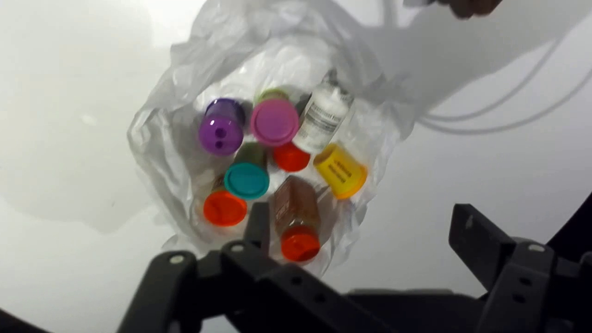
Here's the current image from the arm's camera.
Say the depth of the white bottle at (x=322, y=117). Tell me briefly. Maybe 36.2 cm.
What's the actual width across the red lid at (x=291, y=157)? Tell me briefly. Just about 4.3 cm.
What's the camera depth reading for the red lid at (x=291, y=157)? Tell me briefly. Close to 39.4 cm.
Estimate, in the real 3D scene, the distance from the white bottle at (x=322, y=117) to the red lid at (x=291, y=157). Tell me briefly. 6.2 cm or so.
